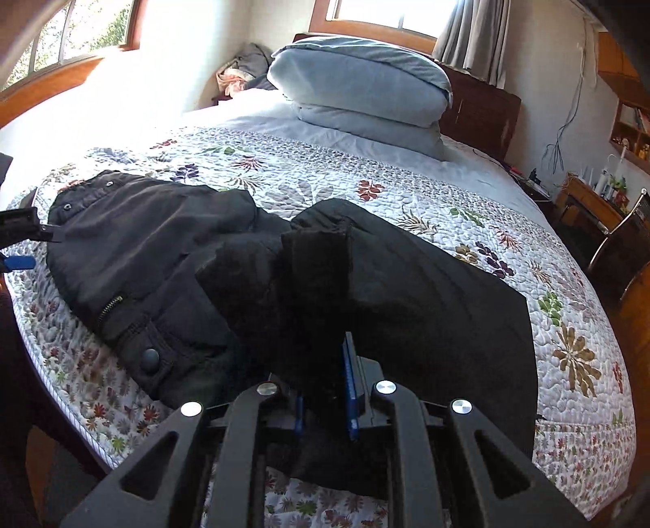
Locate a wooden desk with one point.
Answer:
(588, 202)

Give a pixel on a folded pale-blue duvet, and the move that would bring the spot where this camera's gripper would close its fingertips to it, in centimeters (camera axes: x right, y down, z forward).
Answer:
(358, 94), offset (12.4, -70.5, 60.6)

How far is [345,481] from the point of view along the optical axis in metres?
0.108

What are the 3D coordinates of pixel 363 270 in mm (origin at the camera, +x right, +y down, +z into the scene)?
(28, -4, 173)

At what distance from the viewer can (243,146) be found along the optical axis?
1.988 ft

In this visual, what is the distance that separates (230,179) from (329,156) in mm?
322

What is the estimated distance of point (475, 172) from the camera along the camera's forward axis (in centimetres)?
80.9

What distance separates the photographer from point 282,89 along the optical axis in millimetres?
804

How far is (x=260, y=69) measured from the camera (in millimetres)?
1451

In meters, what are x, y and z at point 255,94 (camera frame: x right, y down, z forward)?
(-0.359, -0.962, 1.029)

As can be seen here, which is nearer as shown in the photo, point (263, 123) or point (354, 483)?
point (354, 483)

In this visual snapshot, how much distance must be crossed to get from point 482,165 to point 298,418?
1.348 m

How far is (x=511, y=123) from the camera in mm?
1182

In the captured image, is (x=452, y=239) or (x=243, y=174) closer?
(x=452, y=239)

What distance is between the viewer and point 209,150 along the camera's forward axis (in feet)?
1.777

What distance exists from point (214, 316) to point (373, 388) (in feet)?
0.444

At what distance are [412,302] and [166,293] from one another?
18.8 cm

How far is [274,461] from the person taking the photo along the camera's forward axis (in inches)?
4.57

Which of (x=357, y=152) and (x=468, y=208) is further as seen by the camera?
(x=357, y=152)
